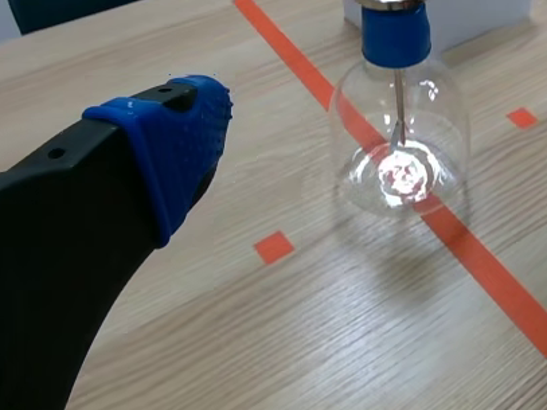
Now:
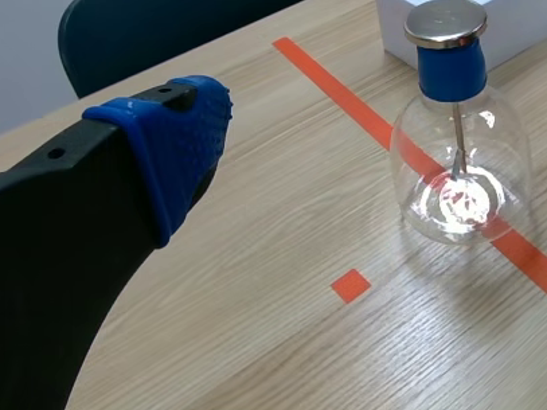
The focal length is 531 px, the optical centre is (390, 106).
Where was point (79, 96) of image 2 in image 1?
[22, 31]
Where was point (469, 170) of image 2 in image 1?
[408, 143]
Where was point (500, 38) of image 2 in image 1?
[459, 16]
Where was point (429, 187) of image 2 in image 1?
[367, 157]
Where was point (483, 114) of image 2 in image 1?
[424, 85]
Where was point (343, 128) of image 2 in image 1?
[290, 91]
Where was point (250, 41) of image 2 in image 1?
out of view
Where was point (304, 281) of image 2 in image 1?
[227, 239]
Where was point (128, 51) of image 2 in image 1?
out of view
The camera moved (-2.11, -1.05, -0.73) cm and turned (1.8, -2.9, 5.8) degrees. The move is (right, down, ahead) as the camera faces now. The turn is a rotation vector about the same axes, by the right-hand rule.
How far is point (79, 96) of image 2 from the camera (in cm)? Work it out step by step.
Match in image 1: (22, 31)
Lens distortion: too large to triangulate
Estimated depth ≈ 59.7 cm
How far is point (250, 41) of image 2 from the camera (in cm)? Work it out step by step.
Match in image 1: out of view, so can't triangulate
Estimated depth ≈ 61.2 cm
